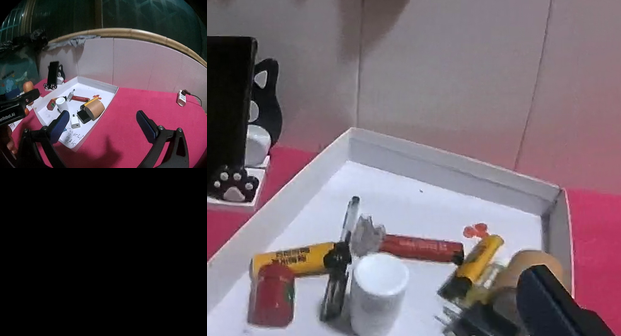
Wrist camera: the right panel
Prompt: Which one is more distant from the lens: the yellow tube at pixel [294, 258] or the red can at pixel [273, 293]? Reply in plain English.
Response: It's the yellow tube.

Prompt: For the log: distance between the yellow lighter at pixel [477, 262] and the phone at pixel [215, 107]? Reply in plain English.
Response: ~28.3 cm

Prompt: Give me the range from the camera to the phone at pixel [215, 107]. Reply in plain English.
Response: Somewhere near 34.2 cm.

Prompt: What's the distance to the white cup at pixel [378, 296] from the camera position? Reply in plain English.
Response: I'd say 22.4 cm.

